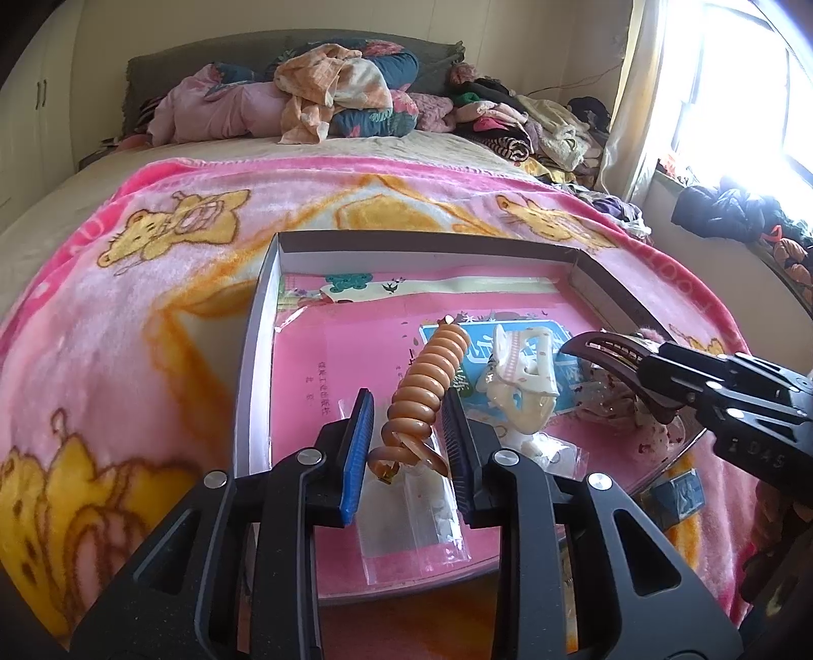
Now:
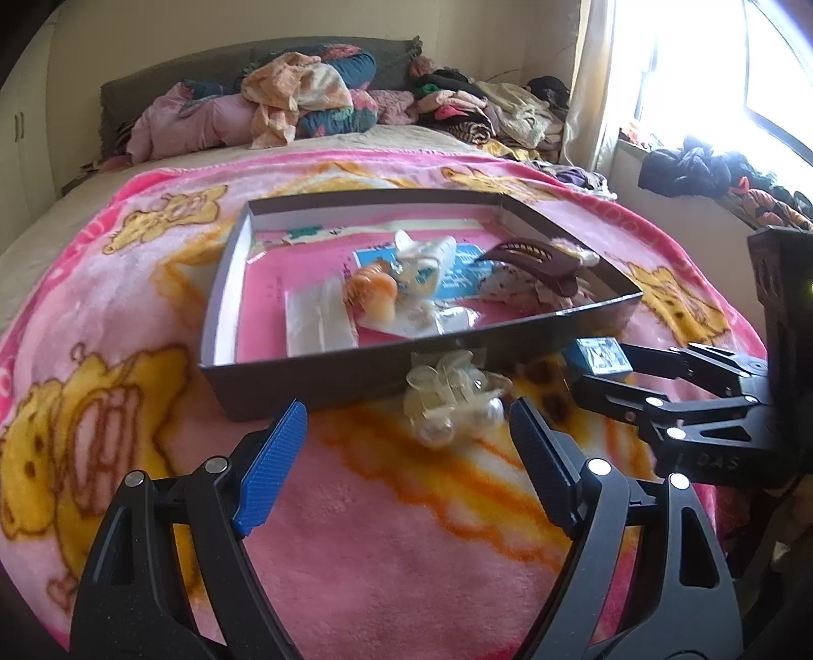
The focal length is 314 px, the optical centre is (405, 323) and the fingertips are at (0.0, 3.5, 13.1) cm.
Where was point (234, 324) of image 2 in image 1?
[264, 449]
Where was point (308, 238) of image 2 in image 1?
[356, 294]
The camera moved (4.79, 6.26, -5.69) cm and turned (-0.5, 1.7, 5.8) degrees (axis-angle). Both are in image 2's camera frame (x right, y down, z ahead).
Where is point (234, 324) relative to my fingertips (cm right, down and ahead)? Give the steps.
Same point in image 1: (264, 449)
Lens distortion: too large to triangulate
Depth by eye ≈ 17.8 cm
Right of the camera ≈ -10.8 cm
Down from the camera ≈ 0.1 cm
From the fingertips = (right, down, depth) - fingertips = (-10.8, 0.1, 17.8) - (0.0, 3.5, 13.1) = (-10.8, -3.4, 4.7) cm
If I closed now, would that point be between the fingertips? no
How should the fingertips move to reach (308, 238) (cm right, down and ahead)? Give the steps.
Same point in image 1: (356, 294)
Lens distortion: too large to triangulate
Depth by eye ≈ 28.5 cm
Right of the camera ≈ -9.3 cm
Down from the camera ≈ -8.1 cm
From the fingertips = (right, down, depth) - fingertips = (-9.3, -8.1, 28.5) - (0.0, 3.5, 13.1) = (-9.3, -11.6, 15.4) cm
If I closed now, would that point be between the fingertips? no
